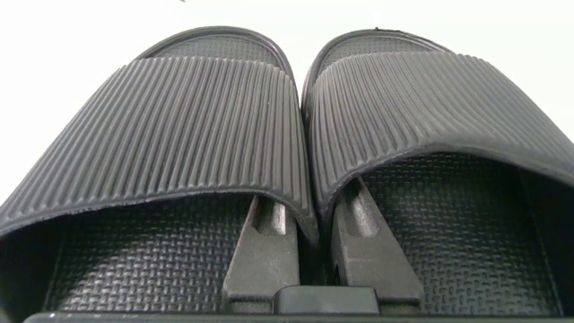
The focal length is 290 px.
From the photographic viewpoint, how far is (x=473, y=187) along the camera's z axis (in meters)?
0.102

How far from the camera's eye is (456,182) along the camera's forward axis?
104 millimetres

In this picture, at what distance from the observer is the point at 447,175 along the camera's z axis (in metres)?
0.106
